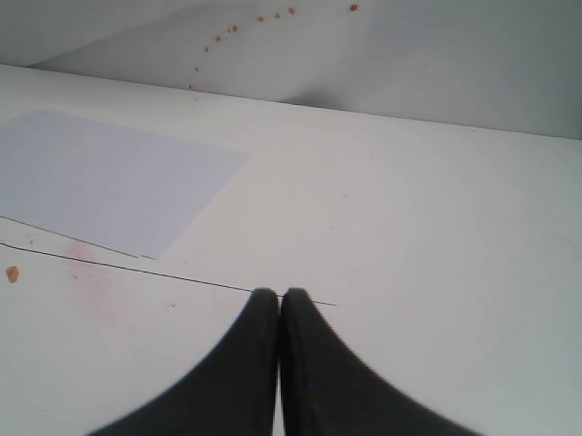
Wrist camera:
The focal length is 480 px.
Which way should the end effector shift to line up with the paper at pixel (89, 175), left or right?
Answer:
left
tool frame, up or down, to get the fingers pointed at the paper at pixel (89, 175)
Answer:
down
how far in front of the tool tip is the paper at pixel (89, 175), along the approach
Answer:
~391 millimeters
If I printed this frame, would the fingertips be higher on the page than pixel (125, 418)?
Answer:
yes
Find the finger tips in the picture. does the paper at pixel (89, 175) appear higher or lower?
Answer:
higher
